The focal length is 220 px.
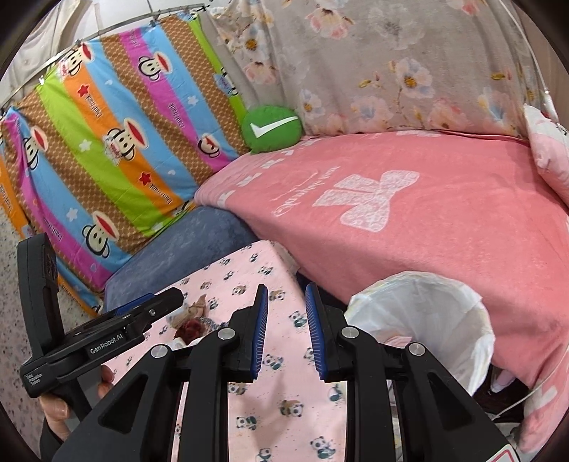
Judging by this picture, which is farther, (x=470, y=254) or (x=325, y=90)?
(x=325, y=90)

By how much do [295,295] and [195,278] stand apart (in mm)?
316

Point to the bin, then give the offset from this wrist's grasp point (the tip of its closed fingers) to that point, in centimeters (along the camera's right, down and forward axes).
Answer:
(420, 313), offset (25.5, 10.4, 21.8)

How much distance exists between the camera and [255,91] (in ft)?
3.544

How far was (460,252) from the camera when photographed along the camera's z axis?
28.5 cm

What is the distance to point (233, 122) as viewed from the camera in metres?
1.123

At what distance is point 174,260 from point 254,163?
61.8cm

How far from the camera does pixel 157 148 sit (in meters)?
0.857

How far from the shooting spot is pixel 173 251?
811 millimetres

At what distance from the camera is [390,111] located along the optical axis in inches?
29.05

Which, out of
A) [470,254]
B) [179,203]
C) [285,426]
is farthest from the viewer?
[179,203]

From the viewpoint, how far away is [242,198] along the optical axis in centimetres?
77.1

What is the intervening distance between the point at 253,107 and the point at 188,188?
629 mm

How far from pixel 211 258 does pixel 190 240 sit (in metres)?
0.121

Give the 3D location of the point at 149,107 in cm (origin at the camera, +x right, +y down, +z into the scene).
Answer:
(-63.8, -61.6, 74.9)

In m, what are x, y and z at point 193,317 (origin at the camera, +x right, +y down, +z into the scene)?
(-0.194, 0.167, 0.419)

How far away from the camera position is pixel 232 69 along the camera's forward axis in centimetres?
95.9

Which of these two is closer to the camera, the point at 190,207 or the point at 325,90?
the point at 325,90
